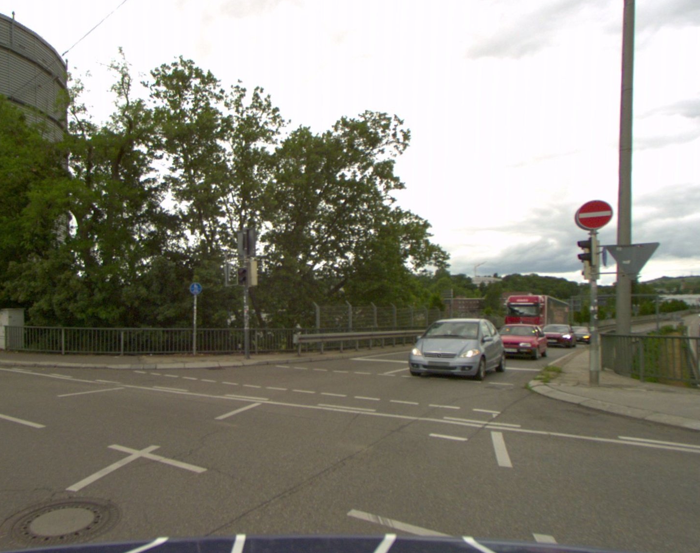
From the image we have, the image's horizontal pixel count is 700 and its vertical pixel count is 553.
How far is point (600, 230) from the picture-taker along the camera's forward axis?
10768 millimetres

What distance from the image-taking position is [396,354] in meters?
21.6

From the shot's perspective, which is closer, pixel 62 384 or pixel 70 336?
pixel 62 384

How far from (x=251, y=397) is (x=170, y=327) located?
900 centimetres

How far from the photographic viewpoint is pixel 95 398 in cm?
801

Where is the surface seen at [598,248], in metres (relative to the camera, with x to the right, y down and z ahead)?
(4.75, -0.50, 10.53)

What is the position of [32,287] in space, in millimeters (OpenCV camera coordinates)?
(-11247, 305, 13636)

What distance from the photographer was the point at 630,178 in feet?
45.6

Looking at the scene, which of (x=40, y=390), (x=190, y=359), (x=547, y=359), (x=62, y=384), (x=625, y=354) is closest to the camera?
(x=40, y=390)

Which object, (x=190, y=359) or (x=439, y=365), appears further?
(x=190, y=359)

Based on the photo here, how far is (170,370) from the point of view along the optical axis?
12.6m

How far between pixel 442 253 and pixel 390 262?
5632 mm

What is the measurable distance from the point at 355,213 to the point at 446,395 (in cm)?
2046

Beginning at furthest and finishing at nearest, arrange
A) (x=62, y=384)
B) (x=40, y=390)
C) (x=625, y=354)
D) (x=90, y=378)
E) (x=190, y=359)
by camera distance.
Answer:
(x=190, y=359) > (x=625, y=354) > (x=90, y=378) > (x=62, y=384) > (x=40, y=390)

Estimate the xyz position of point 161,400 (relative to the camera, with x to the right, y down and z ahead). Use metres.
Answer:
(-3.77, 2.48, 8.14)

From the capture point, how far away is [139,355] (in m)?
14.4

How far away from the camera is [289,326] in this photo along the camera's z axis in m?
21.9

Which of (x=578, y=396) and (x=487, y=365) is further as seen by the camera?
(x=487, y=365)

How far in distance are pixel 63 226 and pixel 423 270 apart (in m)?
22.7

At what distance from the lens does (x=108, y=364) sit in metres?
12.7

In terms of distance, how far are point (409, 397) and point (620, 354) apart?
5744 millimetres

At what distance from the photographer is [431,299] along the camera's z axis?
41349 mm

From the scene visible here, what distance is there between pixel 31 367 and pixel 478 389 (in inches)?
494
